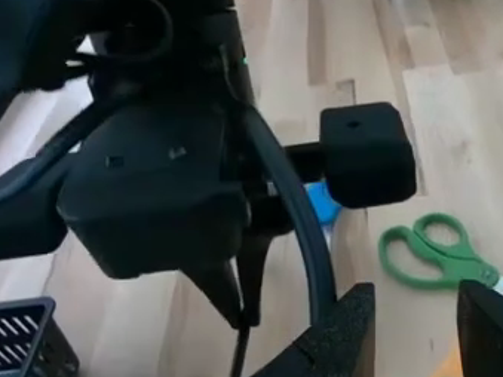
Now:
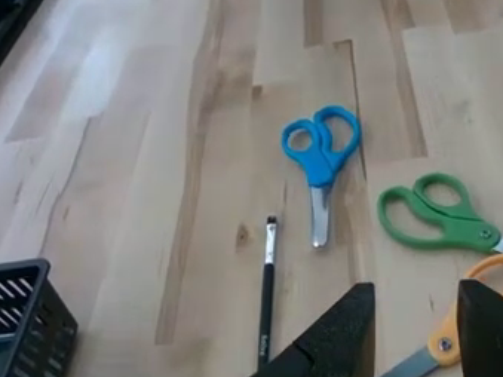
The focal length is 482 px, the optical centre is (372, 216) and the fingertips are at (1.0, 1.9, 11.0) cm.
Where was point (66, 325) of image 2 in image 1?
[68, 362]
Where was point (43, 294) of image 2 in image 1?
[48, 332]
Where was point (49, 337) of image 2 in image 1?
[51, 374]
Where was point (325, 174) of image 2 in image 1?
[328, 212]
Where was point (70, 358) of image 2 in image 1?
out of view
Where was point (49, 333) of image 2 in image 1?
[51, 370]
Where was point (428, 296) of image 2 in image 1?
[427, 336]
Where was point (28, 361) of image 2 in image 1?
out of view
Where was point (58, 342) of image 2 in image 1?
out of view
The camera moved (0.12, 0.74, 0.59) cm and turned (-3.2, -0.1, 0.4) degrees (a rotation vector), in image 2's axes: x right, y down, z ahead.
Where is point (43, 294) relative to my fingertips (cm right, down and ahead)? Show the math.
Same point in image 1: (48, 332)
Lens distortion: small
Corrected for the turn = (48, 332) rotated by (3.2, 0.1, -0.4) degrees = (54, 306)
Parallax in y = 306 - 294 = 12 px
Pixels from centre = 306 - 216 = 90 px
Depth = (focal length · move down - pixels from centre · move ahead) / parallax = (482 · 0.74 - 90 · 0.59) / 12 = (356.68 - 53.1) / 12 = 303.58 / 12 = 25.3 cm
Right of the camera ≈ -17.5 cm
Down from the camera ≈ 4.1 cm
Offset = (right, down, depth) - fingertips = (-17.5, 4.1, 25.3) - (1.0, 1.9, 11.0) = (-18.5, 2.2, 14.3) cm
If I closed now, would that point be between the fingertips? no
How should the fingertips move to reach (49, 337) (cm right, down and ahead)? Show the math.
Same point in image 1: (51, 374)
Lens distortion: small, but the shift is too small to rely on once the turn is undone
Depth by eye ≈ 25.2 cm
Right of the camera ≈ -17.1 cm
Down from the camera ≈ 6.4 cm
Offset = (right, down, depth) - fingertips = (-17.1, 6.4, 25.2) - (1.0, 1.9, 11.0) = (-18.1, 4.5, 14.2) cm
If I closed now, would that point be between the fingertips? no
